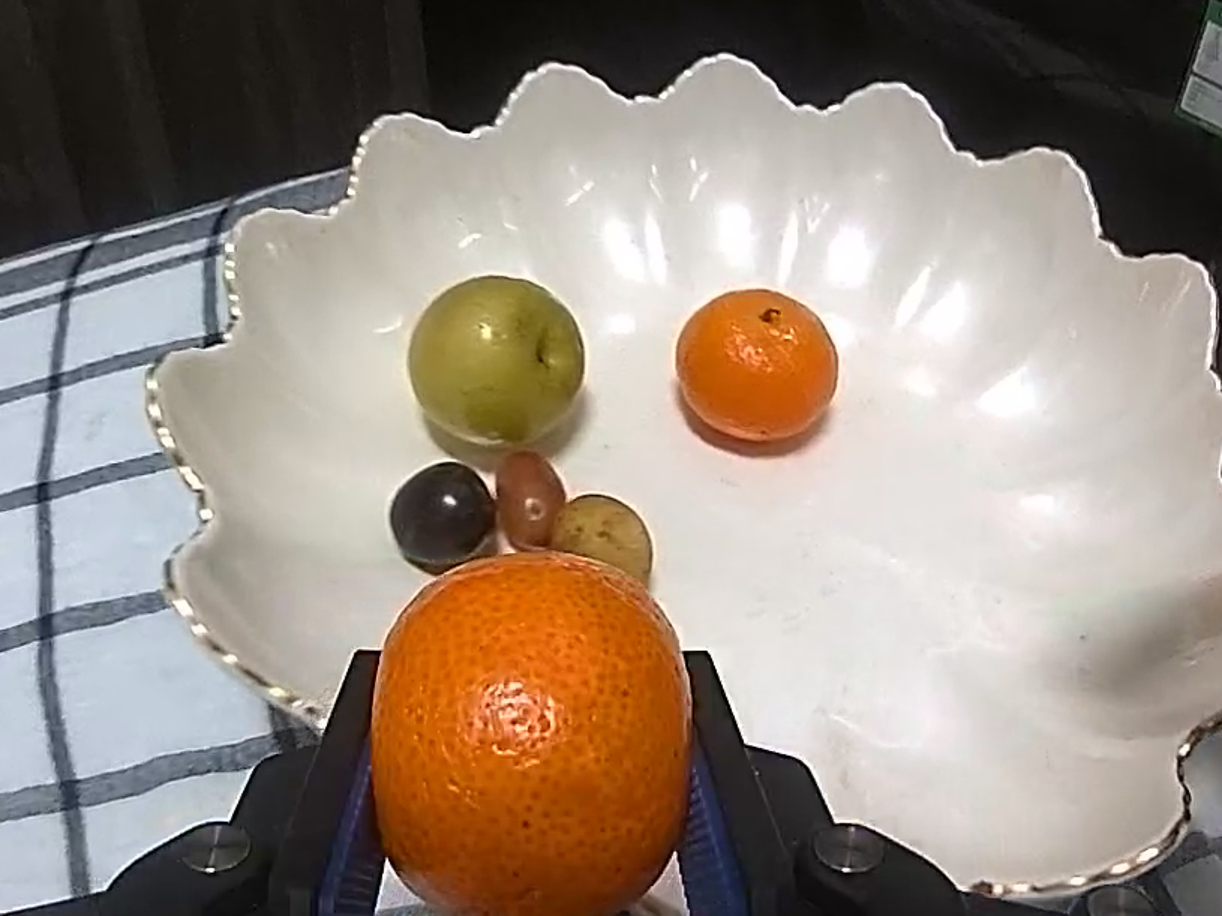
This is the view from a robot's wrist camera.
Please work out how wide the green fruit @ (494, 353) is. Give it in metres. about 0.048 m
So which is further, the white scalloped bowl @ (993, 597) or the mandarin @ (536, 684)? the white scalloped bowl
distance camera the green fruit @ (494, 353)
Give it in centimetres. about 23.8 cm
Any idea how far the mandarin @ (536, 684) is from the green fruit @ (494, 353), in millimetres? about 156 mm
